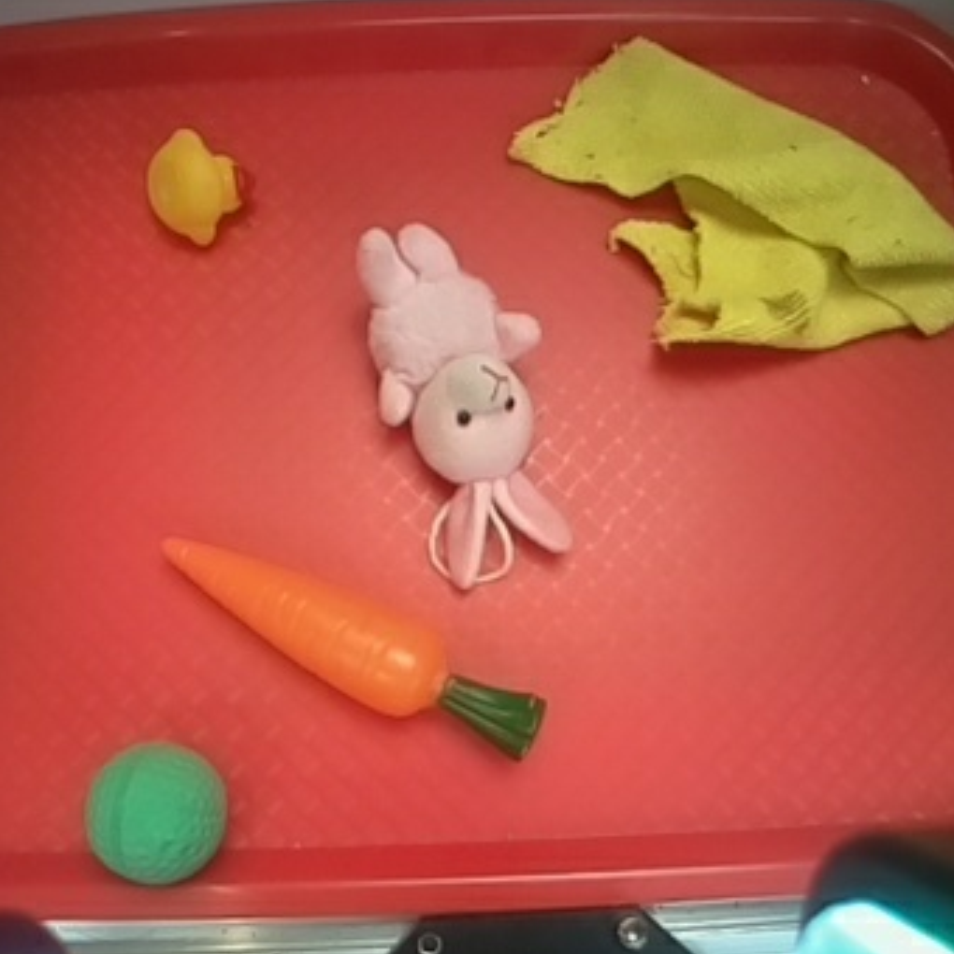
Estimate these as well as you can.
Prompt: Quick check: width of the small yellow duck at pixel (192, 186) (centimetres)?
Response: 3.0cm

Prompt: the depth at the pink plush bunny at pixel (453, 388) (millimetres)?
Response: 265mm

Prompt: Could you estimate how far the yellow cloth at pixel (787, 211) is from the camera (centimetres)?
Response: 29.0cm

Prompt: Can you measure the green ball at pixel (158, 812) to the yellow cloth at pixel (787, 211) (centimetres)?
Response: 26.5cm

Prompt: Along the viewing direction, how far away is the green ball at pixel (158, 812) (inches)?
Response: 10.1in

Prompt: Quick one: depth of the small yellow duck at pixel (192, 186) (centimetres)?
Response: 28.7cm

